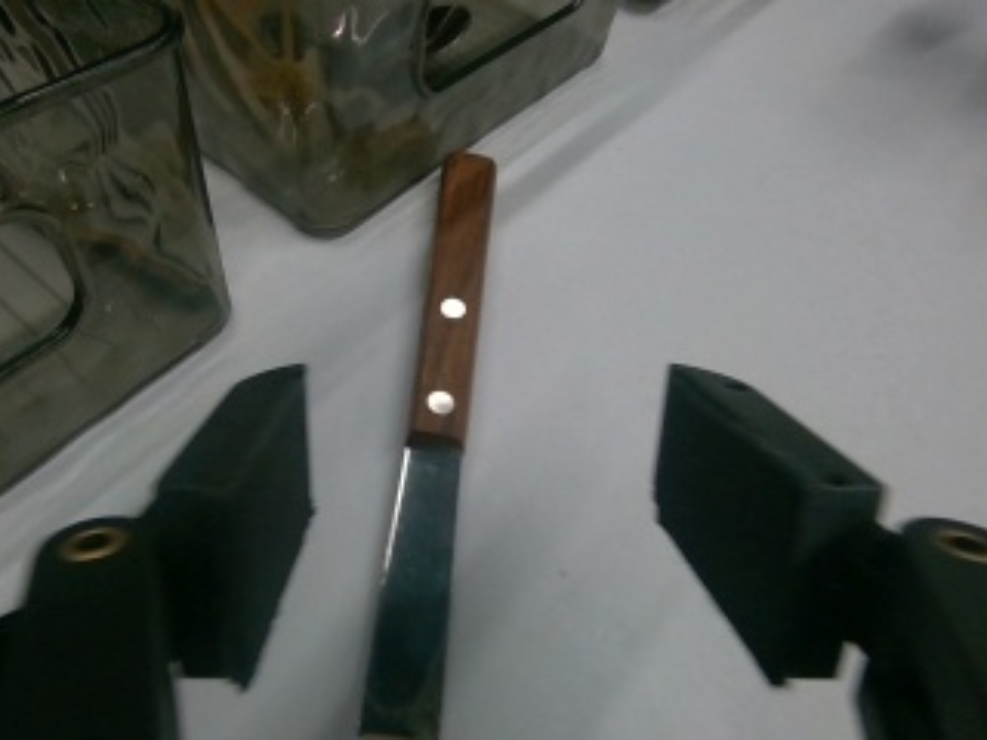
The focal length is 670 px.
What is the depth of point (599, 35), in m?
0.24
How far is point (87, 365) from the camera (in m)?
0.14
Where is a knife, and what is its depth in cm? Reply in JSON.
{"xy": [408, 639], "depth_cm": 12.9}
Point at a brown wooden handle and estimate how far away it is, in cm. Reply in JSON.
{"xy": [451, 316], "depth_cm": 16.6}
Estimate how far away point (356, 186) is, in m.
0.18
